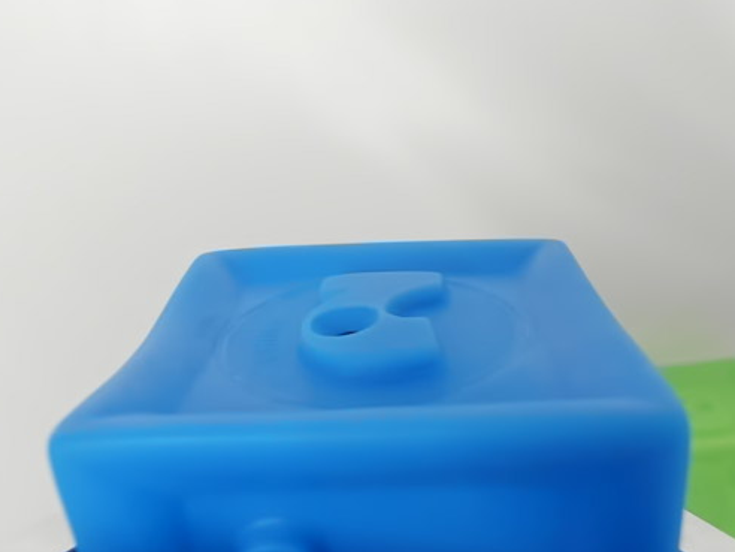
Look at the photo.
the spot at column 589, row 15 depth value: 24 centimetres
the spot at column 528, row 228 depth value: 26 centimetres
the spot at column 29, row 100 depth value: 25 centimetres
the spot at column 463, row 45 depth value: 24 centimetres
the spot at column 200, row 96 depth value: 25 centimetres
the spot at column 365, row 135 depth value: 25 centimetres
